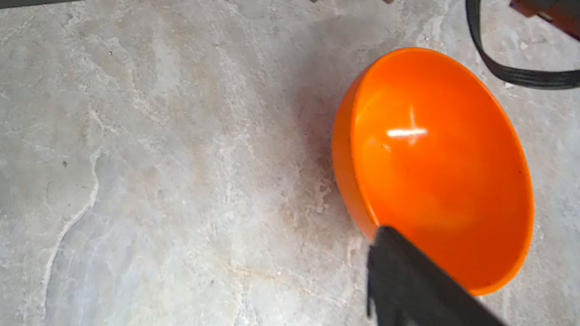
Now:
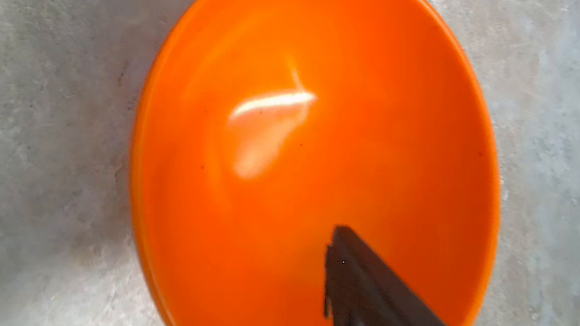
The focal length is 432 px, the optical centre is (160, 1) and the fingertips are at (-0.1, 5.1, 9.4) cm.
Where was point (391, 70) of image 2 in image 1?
[466, 123]
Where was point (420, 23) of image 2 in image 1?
[483, 99]
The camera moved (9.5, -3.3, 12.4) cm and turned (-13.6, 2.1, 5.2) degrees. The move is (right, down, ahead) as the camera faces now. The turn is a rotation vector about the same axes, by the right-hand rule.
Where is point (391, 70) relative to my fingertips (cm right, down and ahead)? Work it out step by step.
Same point in image 1: (466, 123)
Lens distortion: small, but non-square pixels can throw off triangulation
Estimated depth ≈ 14.0 cm
Right of the camera = (x - centre x) × depth / focal length = (391 - 160) × 14.0 / 432 = 7.5 cm
Down from the camera = (y - centre y) × depth / focal length = (70 - 1) × 14.0 / 432 = 2.2 cm
Offset = (right, down, depth) - fingertips = (7.5, 2.2, 14.0) - (-0.1, 5.1, 9.4) = (7.6, -2.9, 4.6) cm
Would closing now pinch that exact spot? no
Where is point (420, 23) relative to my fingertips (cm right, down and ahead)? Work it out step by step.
Same point in image 1: (483, 99)
Lens distortion: small, but non-square pixels can throw off triangulation
Estimated depth ≈ 13.3 cm
Right of the camera = (x - centre x) × depth / focal length = (420 - 160) × 13.3 / 432 = 8.0 cm
Down from the camera = (y - centre y) × depth / focal length = (23 - 1) × 13.3 / 432 = 0.7 cm
Offset = (right, down, depth) - fingertips = (8.0, 0.7, 13.3) - (-0.1, 5.1, 9.4) = (8.1, -4.4, 3.9) cm
Would closing now pinch that exact spot? no
